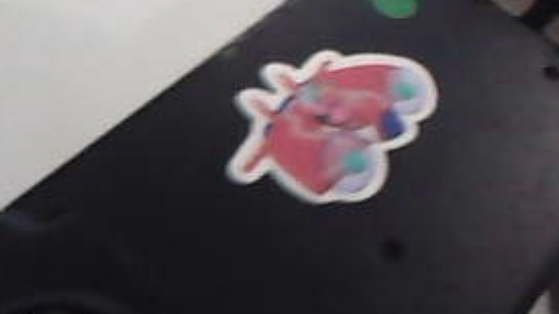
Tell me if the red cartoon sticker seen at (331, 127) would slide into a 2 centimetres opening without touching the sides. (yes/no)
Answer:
No.
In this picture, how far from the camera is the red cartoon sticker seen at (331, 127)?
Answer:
0.187 metres.
